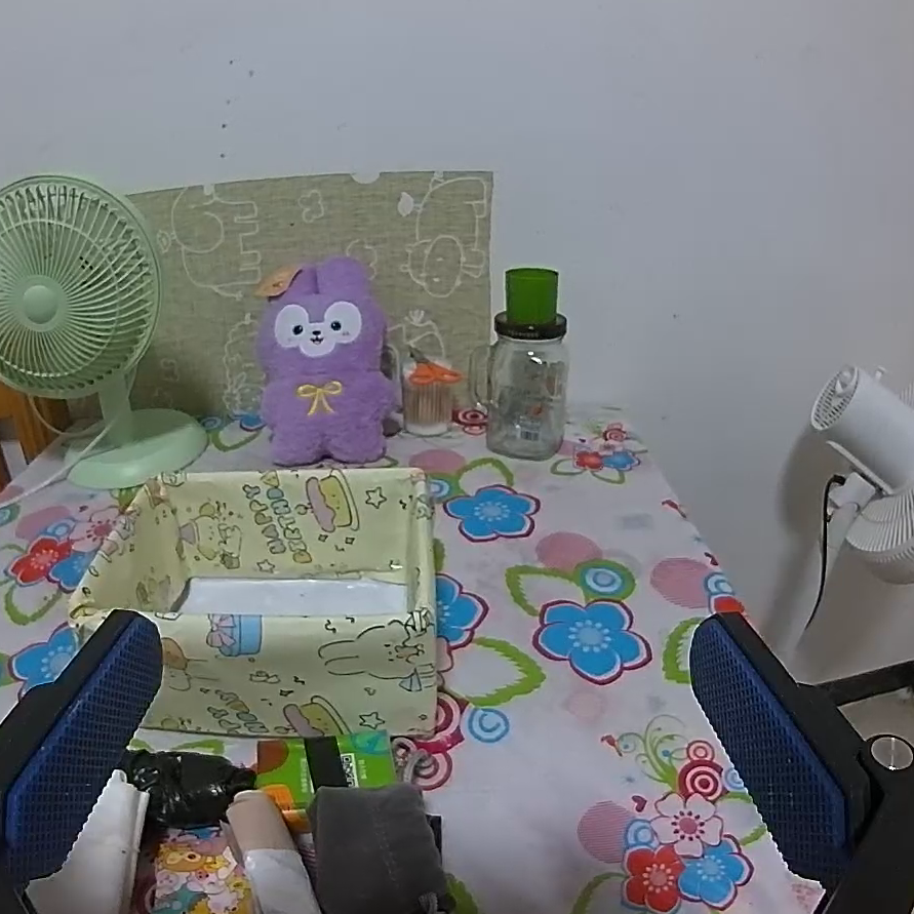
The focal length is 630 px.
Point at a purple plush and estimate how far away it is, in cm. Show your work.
Position in the image: (320, 357)
Edge pixels: (260, 365), (382, 359)
Size in the image = √((382 − 260)² + (365 − 359)²) = 122 px
Real size ≈ 12.8 cm
Depth = focal length × real size ÷ size in the image = 630 × 12.8 ÷ 122 = 66.1 cm
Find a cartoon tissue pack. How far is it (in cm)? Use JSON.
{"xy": [197, 892], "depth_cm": 21.0}
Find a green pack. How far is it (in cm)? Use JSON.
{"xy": [330, 759], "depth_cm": 29.3}
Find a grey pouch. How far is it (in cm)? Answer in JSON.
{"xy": [376, 857], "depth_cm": 22.4}
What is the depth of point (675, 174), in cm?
65.2
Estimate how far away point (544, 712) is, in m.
0.348
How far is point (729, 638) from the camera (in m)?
0.095
